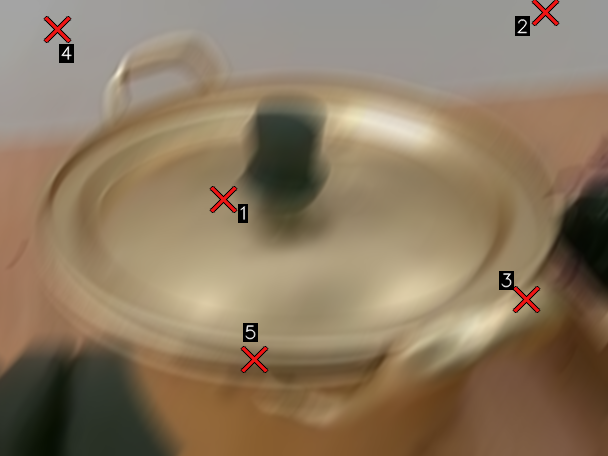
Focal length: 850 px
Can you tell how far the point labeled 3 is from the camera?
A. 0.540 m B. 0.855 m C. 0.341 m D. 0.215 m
D
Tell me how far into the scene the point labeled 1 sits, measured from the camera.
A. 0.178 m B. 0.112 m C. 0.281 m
C
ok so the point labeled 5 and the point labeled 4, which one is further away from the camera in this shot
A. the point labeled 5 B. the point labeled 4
B
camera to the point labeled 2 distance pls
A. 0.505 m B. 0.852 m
A
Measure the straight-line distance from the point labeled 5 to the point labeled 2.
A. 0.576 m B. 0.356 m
B
